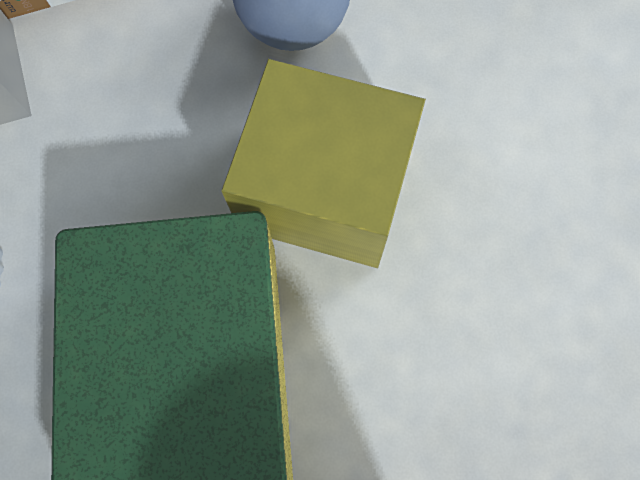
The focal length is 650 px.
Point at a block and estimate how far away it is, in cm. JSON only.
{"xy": [324, 160], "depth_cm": 19.5}
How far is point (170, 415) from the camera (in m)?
0.18
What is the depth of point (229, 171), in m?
0.19
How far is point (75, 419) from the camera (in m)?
0.18
